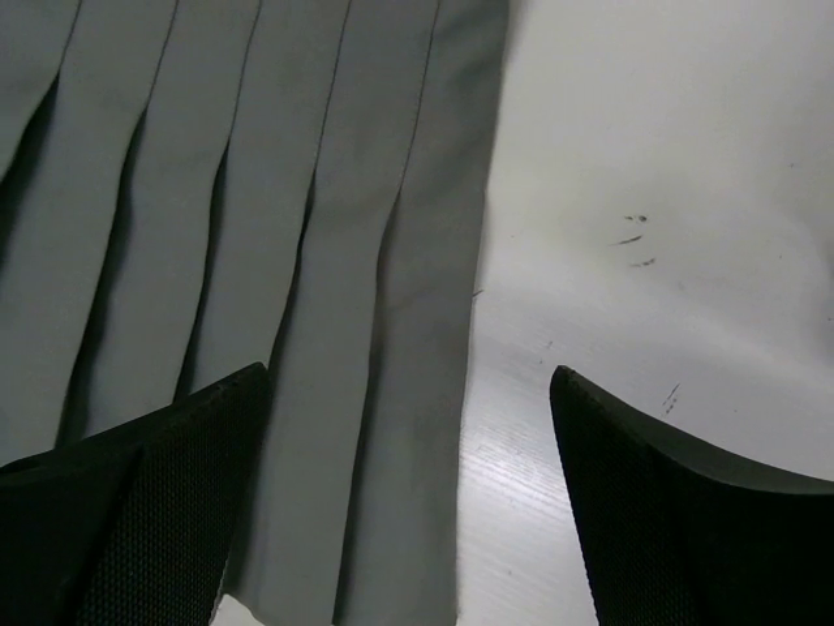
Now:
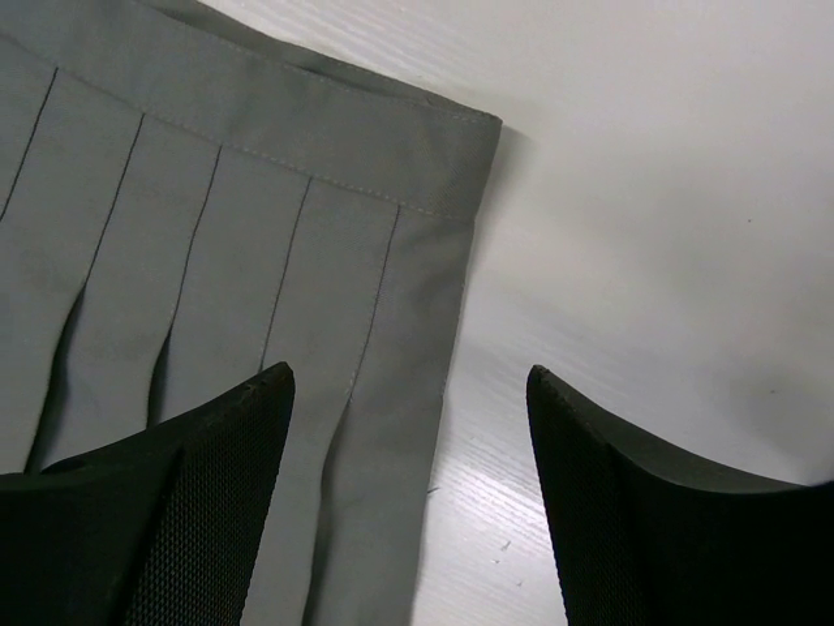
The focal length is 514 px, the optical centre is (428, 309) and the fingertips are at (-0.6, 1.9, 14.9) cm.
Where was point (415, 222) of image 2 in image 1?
[455, 5]
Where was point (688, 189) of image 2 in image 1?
out of view
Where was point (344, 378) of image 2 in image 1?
[394, 173]
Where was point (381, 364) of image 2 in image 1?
[428, 155]
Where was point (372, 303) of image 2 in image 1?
[417, 96]
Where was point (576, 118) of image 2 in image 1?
out of view
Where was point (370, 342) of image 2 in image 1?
[417, 135]
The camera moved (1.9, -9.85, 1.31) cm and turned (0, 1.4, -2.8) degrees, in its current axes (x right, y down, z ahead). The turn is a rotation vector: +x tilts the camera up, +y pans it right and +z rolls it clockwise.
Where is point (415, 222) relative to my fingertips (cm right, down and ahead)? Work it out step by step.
Match in image 1: (455, 5)
Lens distortion: small
With the camera's turn undone = (455, 5) rotated by (0, -1.4, 2.8) degrees = (457, 7)
Disparity in y = 7 − 222 = -215 px
Pixels from centre = 7 − 309 = -302 px
Depth = (focal length × move down − pixels from centre × move ahead) / disparity = (514 × (-9.85) − (-302) × 1.31) / (-215) = (-5062.9 − (-395.62)) / (-215) = -4667.28 / (-215) = 21.7 cm
Right of the camera = (x − centre x) × depth / focal length = (415 − 428) × 21.7 / 514 = -0.5 cm
Down from the camera = (y − centre y) × depth / focal length = (222 − 309) × 21.7 / 514 = -3.7 cm
From the fingertips = (right, down, depth) − fingertips = (-0.5, -3.7, 21.7) − (-0.6, 1.9, 14.9) = (0.1, -5.6, 6.8) cm
Would closing now pinch that exact spot? no
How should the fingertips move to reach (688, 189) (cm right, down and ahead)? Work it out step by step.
Match in image 1: out of view, so can't triangulate
Estimated depth ≈ 20.6 cm
Right of the camera = (x − centre x) × depth / focal length = (688 − 428) × 20.6 / 514 = 10.4 cm
Down from the camera = (y − centre y) × depth / focal length = (189 − 309) × 20.6 / 514 = -4.8 cm
From the fingertips = (right, down, depth) − fingertips = (10.4, -4.8, 20.6) − (-0.6, 1.9, 14.9) = (11.0, -6.7, 5.7) cm
Would closing now pinch that exact spot? no
